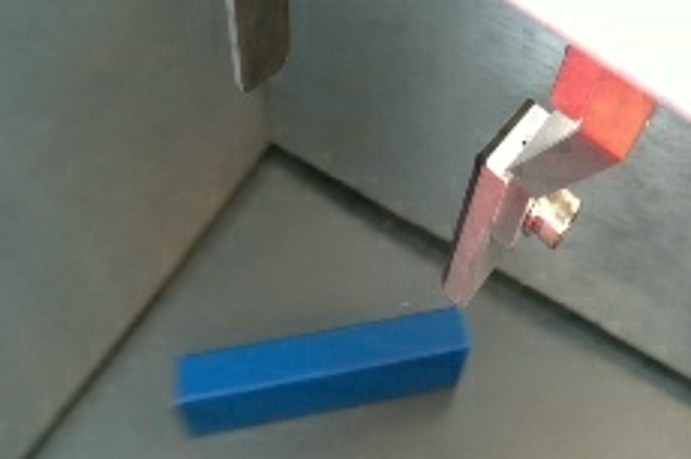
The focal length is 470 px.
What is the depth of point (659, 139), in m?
0.258
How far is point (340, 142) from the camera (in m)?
0.329
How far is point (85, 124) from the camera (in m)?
0.269
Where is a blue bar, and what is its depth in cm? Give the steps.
Pixel: (322, 373)
Edge pixels: (174, 398), (467, 346)
Size in pixels = √((467 − 174)² + (398 − 346)²) = 298 px
Actual size ≈ 14.8 cm
Distance = focal length × actual size ÷ size in pixels = 470 × 14.8 ÷ 298 = 23.3 cm
